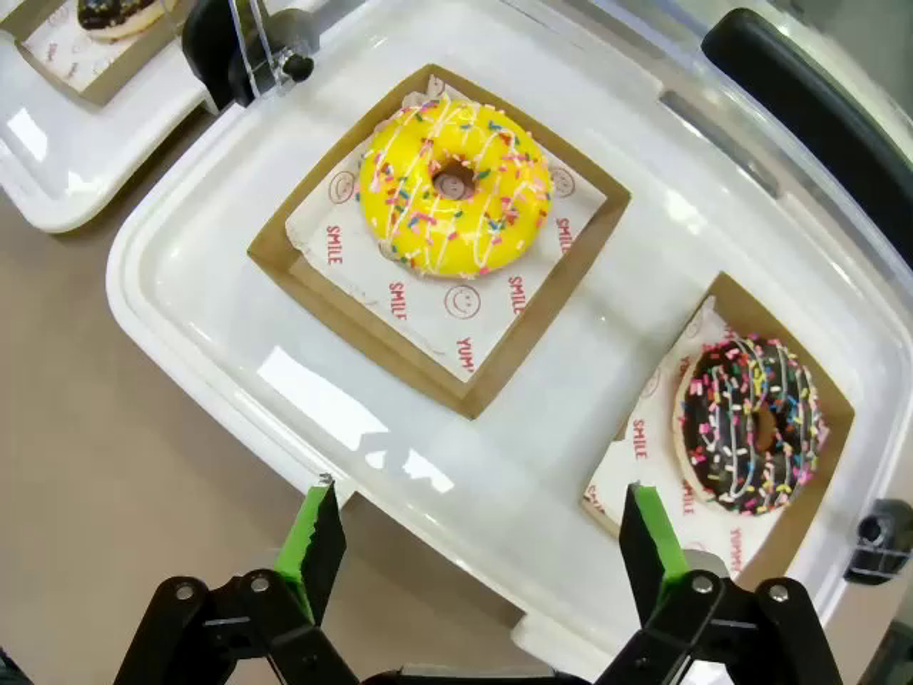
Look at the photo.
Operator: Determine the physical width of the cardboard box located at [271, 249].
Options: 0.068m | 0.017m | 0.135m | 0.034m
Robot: 0.135m
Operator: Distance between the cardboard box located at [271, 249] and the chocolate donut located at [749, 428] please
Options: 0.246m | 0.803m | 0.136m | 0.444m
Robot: 0.246m
